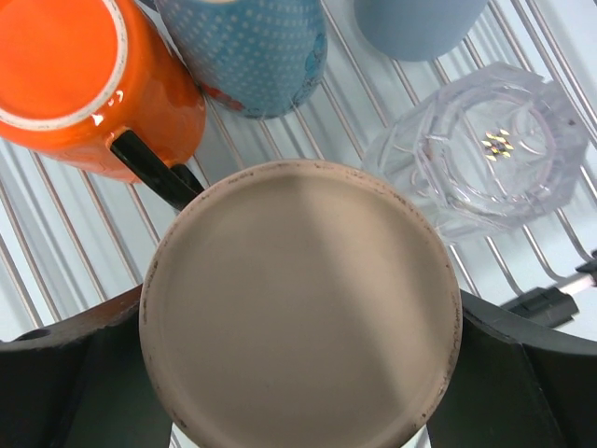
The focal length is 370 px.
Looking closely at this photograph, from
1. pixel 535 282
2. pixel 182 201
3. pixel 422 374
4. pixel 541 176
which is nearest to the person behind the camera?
pixel 422 374

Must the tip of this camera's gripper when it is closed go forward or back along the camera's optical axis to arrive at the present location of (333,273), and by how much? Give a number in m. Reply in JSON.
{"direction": "back", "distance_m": 0.060}

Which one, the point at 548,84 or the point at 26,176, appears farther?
the point at 26,176

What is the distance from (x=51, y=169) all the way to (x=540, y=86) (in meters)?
0.314

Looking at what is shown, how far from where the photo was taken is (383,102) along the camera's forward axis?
26.8 centimetres

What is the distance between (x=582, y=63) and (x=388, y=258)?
0.940 ft

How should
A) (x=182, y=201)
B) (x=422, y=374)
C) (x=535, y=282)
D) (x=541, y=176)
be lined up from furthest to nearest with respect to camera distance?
(x=535, y=282), (x=182, y=201), (x=541, y=176), (x=422, y=374)

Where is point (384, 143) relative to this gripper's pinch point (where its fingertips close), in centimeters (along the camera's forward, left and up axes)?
(4.3, -4.5, 6.1)

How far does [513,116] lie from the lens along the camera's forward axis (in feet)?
0.464

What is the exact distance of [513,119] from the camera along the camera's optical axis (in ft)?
0.464

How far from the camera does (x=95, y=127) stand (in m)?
0.148

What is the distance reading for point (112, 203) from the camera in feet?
0.893

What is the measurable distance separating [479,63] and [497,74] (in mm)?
149

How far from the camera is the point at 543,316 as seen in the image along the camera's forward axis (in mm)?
186

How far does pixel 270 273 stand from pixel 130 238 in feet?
0.719

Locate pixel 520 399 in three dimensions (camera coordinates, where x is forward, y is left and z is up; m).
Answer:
(0.031, -0.019, -0.015)

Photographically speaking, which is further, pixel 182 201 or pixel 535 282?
pixel 535 282

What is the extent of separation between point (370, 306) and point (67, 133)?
139 millimetres

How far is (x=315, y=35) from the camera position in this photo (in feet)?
0.580

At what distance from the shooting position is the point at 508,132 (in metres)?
0.142

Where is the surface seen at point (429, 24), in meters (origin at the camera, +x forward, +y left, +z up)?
(0.192, -0.068, 0.107)

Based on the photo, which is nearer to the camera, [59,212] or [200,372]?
[200,372]

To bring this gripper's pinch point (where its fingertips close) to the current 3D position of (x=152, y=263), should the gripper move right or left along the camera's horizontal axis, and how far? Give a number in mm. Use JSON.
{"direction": "left", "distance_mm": 34}

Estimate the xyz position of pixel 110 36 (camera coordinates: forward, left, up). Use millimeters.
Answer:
(147, 78, 77)

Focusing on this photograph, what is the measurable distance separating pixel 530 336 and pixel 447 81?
0.786 feet

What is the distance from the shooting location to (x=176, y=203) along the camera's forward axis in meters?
0.187

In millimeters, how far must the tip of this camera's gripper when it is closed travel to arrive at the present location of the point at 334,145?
144
